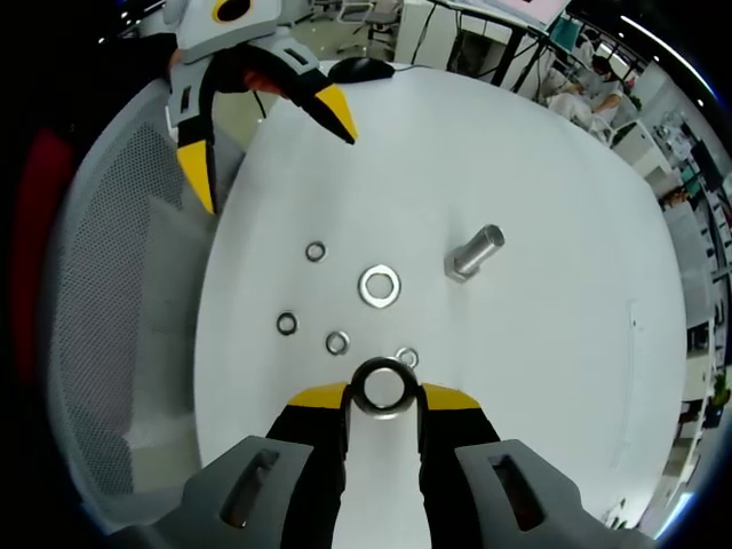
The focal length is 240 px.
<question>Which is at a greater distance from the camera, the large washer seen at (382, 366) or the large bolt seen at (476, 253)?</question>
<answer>the large bolt</answer>
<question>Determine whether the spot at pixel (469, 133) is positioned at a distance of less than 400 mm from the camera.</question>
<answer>yep</answer>
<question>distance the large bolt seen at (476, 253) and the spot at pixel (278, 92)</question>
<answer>203 mm</answer>
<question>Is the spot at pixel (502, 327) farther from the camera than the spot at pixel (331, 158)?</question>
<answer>nope</answer>
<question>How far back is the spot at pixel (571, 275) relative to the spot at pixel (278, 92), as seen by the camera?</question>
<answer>82 mm</answer>
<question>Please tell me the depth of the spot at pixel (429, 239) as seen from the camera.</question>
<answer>218 mm</answer>
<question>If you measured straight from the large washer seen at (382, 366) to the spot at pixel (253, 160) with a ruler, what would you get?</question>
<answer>260 mm</answer>
